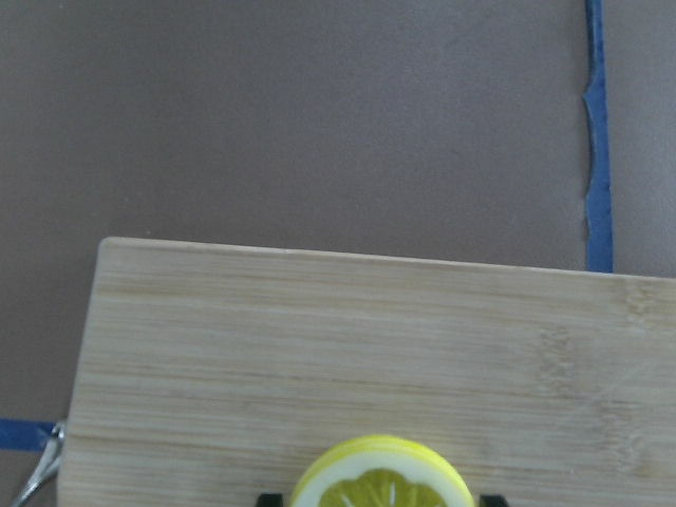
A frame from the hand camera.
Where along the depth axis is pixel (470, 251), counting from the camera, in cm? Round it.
19 centimeters

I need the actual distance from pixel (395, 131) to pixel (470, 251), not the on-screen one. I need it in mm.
56 millimeters

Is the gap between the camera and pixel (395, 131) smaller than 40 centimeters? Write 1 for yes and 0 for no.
1

